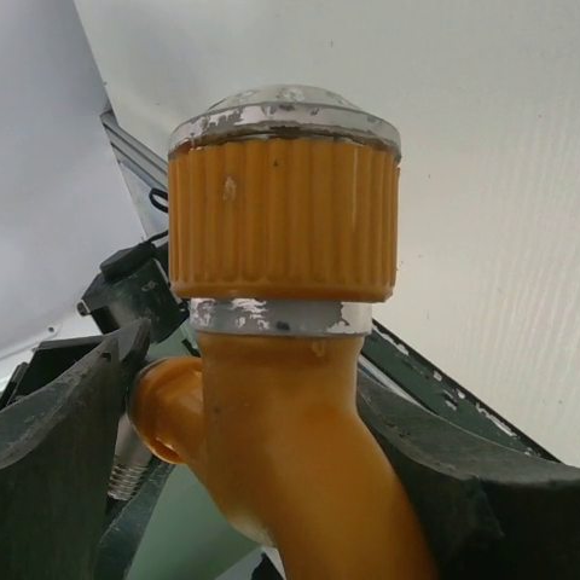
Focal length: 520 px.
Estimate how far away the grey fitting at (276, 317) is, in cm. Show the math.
Actual size ≈ 3.1 cm
Endpoints: (189, 315), (371, 320)
Size in pixels = √((371 - 189)² + (320 - 315)²) = 182 px
Depth = focal length · actual size / size in pixels = 520 · 3.1 / 182 = 8.9 cm
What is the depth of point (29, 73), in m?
0.644
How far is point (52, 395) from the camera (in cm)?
10.1
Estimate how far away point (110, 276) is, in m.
0.468
